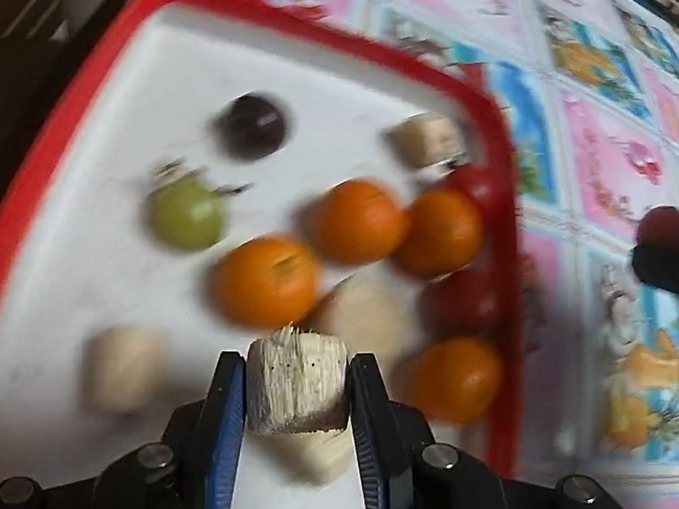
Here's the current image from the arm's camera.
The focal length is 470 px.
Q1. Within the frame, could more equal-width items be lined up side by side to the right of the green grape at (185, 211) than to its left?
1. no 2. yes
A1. 2

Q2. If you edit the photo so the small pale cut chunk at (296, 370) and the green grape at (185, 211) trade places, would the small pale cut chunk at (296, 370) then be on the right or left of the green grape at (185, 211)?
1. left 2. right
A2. 1

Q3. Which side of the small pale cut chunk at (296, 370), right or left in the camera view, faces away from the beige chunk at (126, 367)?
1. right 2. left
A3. 1

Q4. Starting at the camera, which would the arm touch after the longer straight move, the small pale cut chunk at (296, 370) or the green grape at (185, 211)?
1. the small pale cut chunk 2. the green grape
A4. 2

